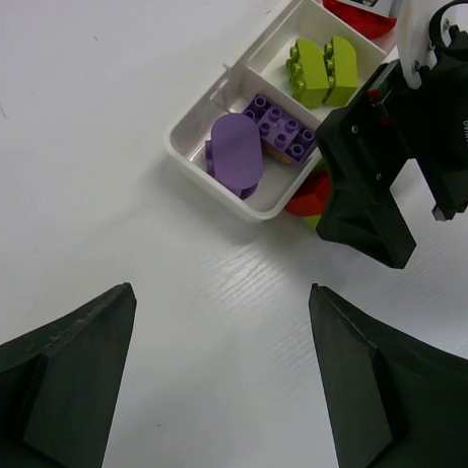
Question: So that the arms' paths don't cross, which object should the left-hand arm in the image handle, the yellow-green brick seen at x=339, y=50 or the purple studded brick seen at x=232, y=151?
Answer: The purple studded brick.

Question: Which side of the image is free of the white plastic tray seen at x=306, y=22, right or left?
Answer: Left.

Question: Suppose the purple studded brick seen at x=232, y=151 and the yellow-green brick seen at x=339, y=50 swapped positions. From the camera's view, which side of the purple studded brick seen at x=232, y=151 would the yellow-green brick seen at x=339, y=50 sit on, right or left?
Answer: Left.

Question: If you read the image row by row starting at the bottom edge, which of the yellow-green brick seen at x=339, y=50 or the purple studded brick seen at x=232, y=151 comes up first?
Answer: The purple studded brick.

